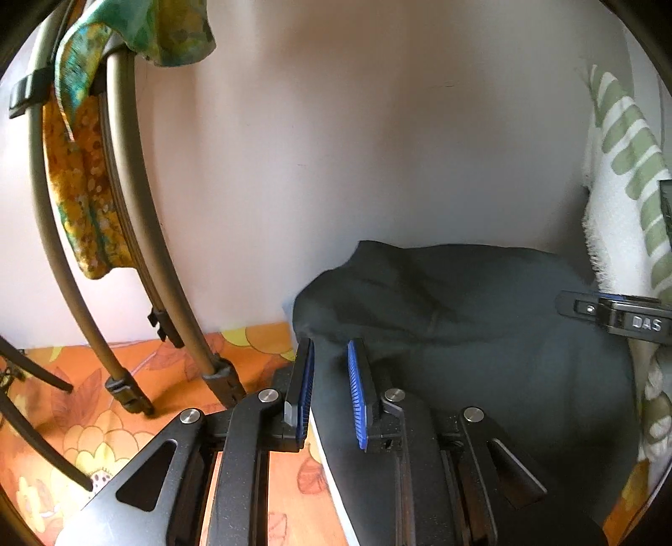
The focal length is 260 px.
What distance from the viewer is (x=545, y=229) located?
0.299m

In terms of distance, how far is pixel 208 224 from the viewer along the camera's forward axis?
0.650 feet

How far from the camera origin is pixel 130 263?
6.06 inches

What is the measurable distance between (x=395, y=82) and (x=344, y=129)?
0.210 feet

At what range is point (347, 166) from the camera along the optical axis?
0.201 m

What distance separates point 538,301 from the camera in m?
0.163

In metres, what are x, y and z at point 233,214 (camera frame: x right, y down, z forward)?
(-0.085, -0.053, 0.200)

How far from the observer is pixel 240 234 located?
0.693 ft

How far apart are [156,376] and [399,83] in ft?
1.140

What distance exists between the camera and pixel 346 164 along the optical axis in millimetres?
200

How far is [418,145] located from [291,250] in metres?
0.151

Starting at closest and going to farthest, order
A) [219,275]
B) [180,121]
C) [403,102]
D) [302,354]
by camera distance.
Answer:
[302,354] → [180,121] → [403,102] → [219,275]

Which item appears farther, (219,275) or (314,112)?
(219,275)

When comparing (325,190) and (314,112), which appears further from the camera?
(325,190)

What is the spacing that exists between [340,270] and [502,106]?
10.00 inches

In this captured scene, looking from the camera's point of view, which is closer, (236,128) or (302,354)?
(302,354)

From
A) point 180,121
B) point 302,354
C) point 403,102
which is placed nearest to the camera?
point 302,354

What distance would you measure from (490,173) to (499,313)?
6.50 inches

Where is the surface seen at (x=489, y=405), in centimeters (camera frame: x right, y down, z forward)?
(9.5, 7.9, 12.5)

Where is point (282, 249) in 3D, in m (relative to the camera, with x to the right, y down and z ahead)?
(-0.047, -0.025, 0.230)

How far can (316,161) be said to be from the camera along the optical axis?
193 millimetres

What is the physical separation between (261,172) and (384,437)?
7.61 inches

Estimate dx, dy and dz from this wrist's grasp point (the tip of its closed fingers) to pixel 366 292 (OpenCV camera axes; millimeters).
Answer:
(25, -23, 67)

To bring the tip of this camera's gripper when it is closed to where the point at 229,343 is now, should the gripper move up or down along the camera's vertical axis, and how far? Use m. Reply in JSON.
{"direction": "down", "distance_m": 0.033}

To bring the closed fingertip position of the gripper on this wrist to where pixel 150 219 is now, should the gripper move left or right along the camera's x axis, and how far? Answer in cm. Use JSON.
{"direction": "left", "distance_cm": 8.6}

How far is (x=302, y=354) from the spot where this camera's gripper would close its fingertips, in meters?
0.031

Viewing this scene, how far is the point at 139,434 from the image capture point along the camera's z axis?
0.142m
